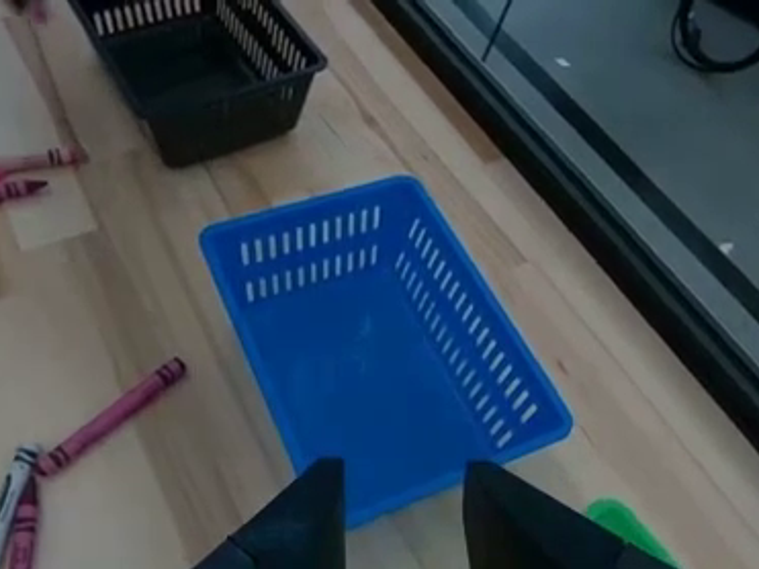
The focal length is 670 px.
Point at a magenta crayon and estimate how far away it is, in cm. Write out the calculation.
Location: (170, 371)
Endpoints: (39, 473), (184, 363)
Size in the image = √((184 − 39)² + (473 − 363)²) = 182 px
Physical size ≈ 8.2 cm
Distance from the camera = focal length × physical size / size in the image = 670 × 8.2 / 182 = 30.2 cm
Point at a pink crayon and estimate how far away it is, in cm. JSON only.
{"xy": [58, 156], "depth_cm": 38.9}
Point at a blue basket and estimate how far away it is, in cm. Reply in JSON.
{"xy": [408, 389], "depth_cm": 33.6}
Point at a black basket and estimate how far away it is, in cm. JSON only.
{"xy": [215, 62], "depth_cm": 44.7}
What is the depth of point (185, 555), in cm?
28.7
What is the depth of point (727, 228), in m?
1.586
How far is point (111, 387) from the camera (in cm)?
32.3
